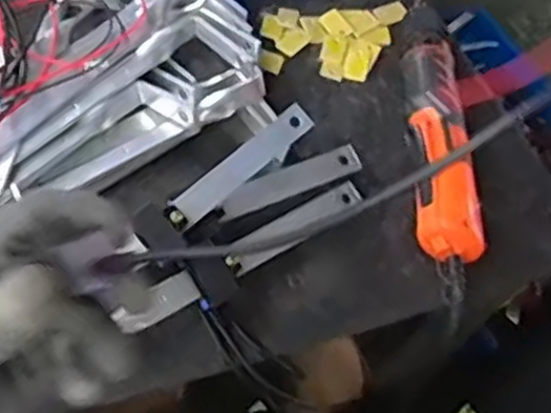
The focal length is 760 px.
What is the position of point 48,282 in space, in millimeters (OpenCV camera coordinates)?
(-85, 29, 283)

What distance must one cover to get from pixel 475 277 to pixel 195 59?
273 mm

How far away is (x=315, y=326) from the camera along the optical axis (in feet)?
1.809

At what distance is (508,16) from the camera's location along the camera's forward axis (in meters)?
1.974

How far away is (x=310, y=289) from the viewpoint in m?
0.561

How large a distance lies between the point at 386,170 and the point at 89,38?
25.8 cm

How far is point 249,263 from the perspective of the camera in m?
0.522

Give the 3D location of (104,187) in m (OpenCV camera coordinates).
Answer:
(-0.125, -0.013, 0.553)

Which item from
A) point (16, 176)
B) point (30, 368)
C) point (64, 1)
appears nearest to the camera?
point (30, 368)

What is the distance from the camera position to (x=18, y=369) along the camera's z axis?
1.126ft

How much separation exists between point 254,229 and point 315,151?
10.9 centimetres

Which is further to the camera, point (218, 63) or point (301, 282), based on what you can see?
point (218, 63)

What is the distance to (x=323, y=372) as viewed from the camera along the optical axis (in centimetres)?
92.8

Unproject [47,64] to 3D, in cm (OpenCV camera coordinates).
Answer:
(-17.7, -10.9, 56.9)

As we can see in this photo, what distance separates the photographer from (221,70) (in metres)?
0.636

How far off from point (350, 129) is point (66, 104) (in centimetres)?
23.1

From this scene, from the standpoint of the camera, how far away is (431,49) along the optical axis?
0.642 metres

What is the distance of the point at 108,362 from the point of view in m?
0.315

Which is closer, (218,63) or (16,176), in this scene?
(16,176)

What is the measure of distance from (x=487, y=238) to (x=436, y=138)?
7.9 centimetres

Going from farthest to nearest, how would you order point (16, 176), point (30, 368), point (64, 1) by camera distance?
point (64, 1)
point (16, 176)
point (30, 368)

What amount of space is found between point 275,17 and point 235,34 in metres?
0.091
